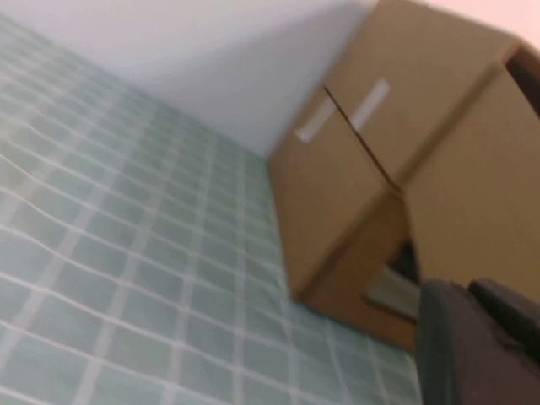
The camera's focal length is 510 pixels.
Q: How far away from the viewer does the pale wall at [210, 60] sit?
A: around 76.0 cm
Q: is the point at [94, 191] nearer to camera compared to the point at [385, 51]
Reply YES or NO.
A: YES
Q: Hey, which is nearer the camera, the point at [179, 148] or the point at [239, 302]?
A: the point at [239, 302]
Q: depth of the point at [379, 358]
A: around 49.4 cm
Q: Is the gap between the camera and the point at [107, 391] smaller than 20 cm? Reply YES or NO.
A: NO
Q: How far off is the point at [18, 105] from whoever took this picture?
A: around 52.8 cm
